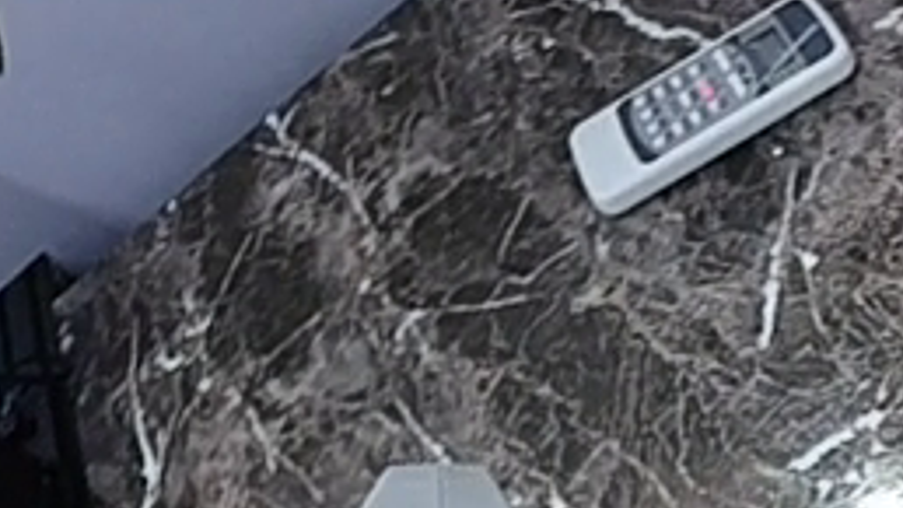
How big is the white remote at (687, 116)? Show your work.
Physical size ≈ 13.2 cm
Endpoints: (583, 180), (834, 27)
Size in pixels = √((834 - 583)² + (180 - 27)²) = 294 px
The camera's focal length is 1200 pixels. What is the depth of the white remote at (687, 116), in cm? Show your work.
Depth = focal length · physical size / size in pixels = 1200 · 13.2 / 294 = 53.9 cm
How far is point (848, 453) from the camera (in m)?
0.402
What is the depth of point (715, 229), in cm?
49.9
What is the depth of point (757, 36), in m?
0.530
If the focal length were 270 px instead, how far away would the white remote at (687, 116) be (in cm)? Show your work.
Depth = focal length · physical size / size in pixels = 270 · 13.2 / 294 = 12.1 cm
